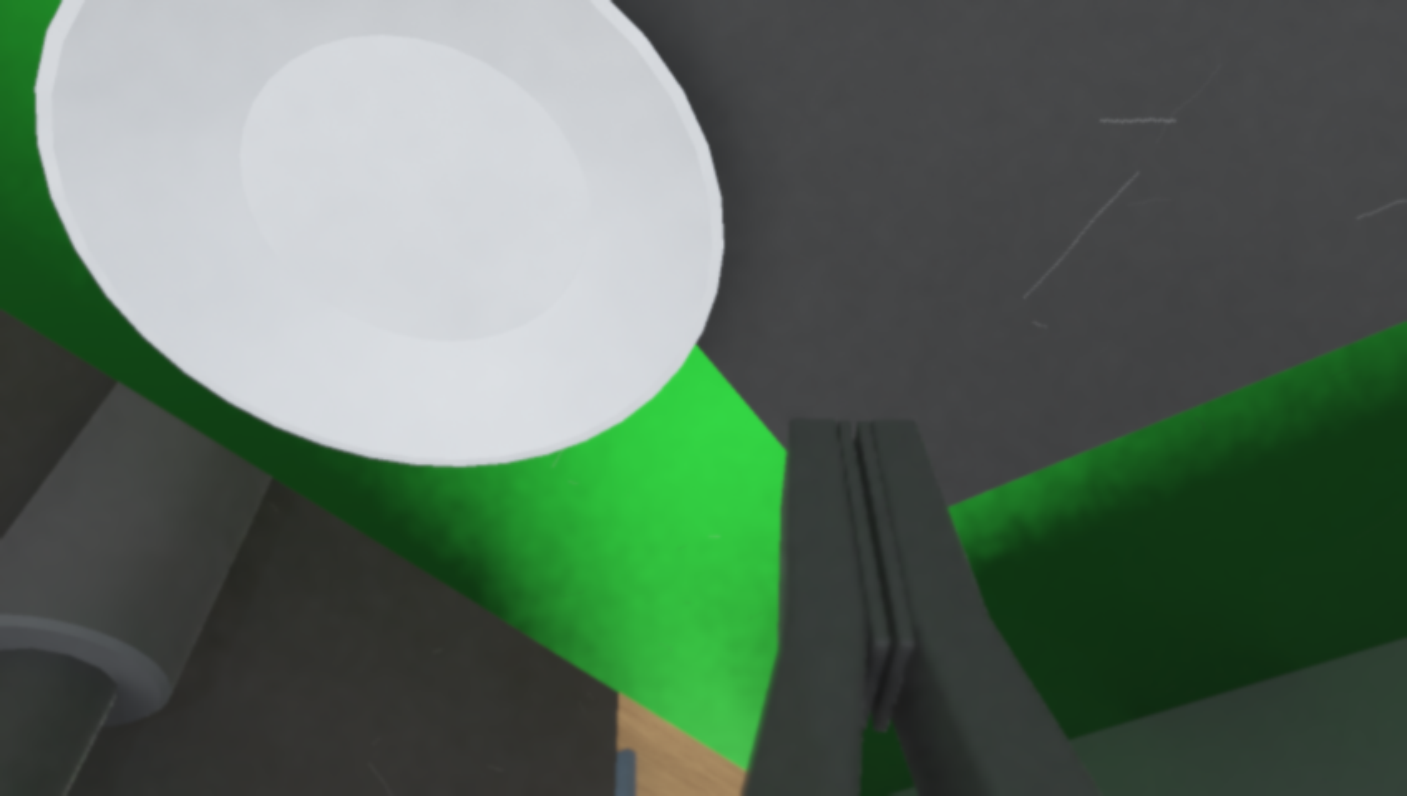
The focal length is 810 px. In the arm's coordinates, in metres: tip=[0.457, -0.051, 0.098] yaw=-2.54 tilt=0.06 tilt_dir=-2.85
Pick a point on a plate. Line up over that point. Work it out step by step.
Plate: pixel (389, 211)
Going straight down, the gripper lands at: (749, 71)
Error right in the image ≈ -0.098 m
Error up in the image ≈ -0.036 m
Image right, in the arm's axes = (cos(yaw), sin(yaw)) = (cos(-2.54), sin(-2.54)) = (-0.824, -0.566)
Image up, in the arm's axes = (-sin(yaw), cos(yaw)) = (0.566, -0.824)
Move = error right × image right + error up × image up = -0.098 × (-0.824, -0.566) + (-0.036) × (0.566, -0.824) = (0.060, 0.085) m
New position = tip + move = (0.457, -0.051) + (0.060, 0.085) = (0.517, 0.034) m
Distance to move = √(0.060² + 0.085²) = 0.104 m
Already lined up (within 0.02 m)? 0.104 ≥ 0.02, so no
